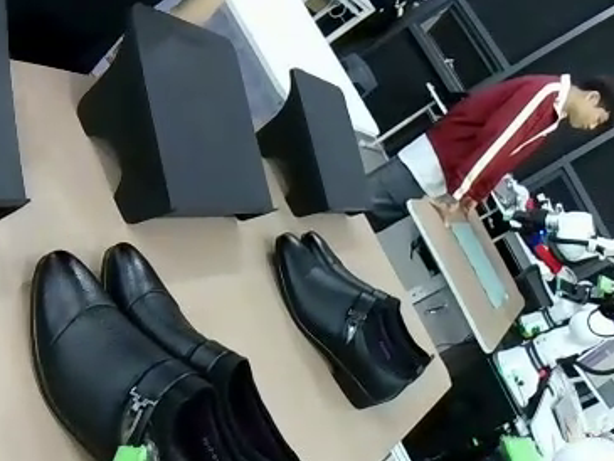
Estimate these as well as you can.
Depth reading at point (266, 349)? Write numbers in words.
seventy-two centimetres
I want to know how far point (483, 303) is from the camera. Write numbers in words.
two hundred thirteen centimetres
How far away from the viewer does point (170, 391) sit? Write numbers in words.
forty-three centimetres
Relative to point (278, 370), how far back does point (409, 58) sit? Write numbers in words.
three hundred seventy-six centimetres
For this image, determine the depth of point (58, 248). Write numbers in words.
fifty-three centimetres
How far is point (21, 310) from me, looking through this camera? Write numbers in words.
forty-six centimetres
